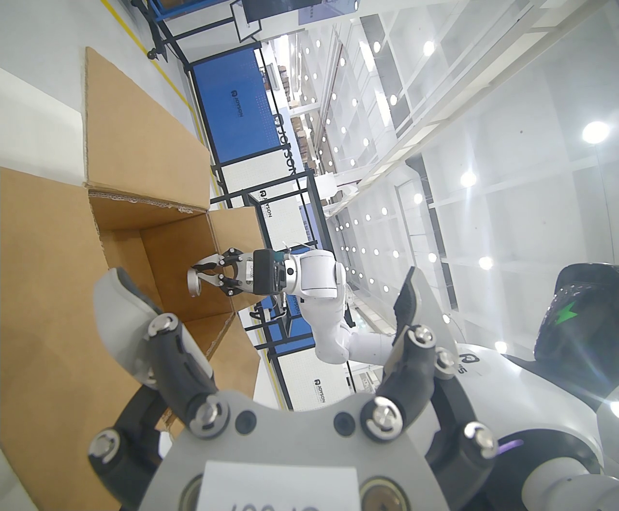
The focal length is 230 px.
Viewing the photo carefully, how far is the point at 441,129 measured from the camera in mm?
4421

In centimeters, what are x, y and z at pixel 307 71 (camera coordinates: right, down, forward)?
(30.3, -470.5, 562.4)

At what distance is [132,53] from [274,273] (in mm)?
2673

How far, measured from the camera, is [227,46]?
2872mm

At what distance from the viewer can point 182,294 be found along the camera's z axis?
0.495 m

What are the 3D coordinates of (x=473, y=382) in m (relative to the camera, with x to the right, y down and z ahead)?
(0.290, 0.199, 0.360)

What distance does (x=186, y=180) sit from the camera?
1.184ft

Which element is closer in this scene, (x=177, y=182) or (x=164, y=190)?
(x=164, y=190)

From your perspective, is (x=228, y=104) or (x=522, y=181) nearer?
(x=228, y=104)

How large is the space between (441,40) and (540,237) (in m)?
3.721

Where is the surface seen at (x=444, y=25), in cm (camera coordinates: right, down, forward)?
(232.5, -365.9, 327.5)

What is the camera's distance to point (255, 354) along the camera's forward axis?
0.525 m

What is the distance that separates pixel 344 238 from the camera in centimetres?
698.3

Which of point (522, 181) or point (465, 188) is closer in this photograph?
point (522, 181)

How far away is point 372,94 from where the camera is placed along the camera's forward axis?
501.1 cm

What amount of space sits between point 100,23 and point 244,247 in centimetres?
232.5

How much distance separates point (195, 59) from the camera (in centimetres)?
294.0

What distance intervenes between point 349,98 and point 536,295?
5.739m

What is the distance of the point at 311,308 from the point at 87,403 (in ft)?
1.381

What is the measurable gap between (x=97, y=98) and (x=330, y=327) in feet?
1.754

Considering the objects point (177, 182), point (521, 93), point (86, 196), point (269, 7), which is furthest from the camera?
point (521, 93)

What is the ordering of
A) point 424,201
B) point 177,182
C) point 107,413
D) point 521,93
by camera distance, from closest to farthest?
point 107,413 → point 177,182 → point 521,93 → point 424,201

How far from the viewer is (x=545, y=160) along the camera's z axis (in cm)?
346.5
